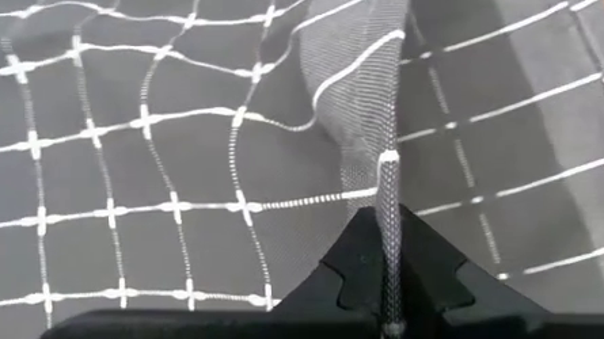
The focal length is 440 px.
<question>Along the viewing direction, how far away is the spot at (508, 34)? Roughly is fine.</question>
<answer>16 cm.</answer>
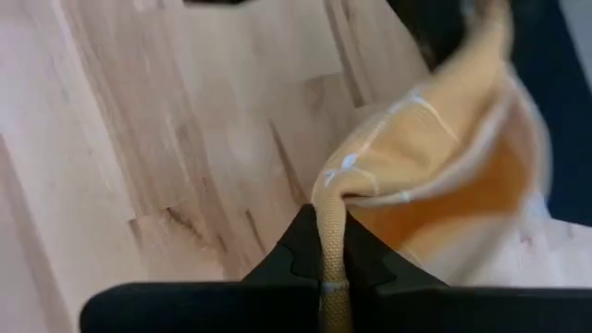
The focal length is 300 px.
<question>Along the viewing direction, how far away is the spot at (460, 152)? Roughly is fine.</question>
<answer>9 cm.</answer>
